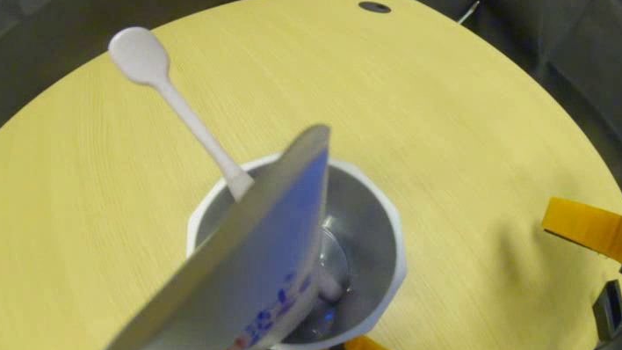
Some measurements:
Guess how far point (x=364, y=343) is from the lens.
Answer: 9.9 cm.
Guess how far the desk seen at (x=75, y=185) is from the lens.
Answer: 22.6 cm.
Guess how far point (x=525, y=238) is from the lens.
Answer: 19.9 cm.
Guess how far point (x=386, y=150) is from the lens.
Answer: 24.3 cm.
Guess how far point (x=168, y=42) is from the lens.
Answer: 33.8 cm.
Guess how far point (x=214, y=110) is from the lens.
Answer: 26.5 cm.
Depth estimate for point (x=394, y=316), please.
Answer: 17.1 cm.
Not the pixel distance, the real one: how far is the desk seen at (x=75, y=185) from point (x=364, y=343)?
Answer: 31.9 cm.
